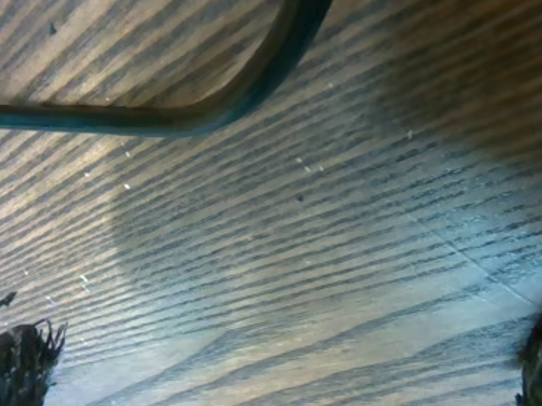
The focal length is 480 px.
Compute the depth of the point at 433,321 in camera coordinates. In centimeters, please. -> 10.1 centimeters
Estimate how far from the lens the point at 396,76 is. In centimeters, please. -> 7.3 centimeters
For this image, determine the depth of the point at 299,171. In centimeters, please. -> 9.0 centimeters
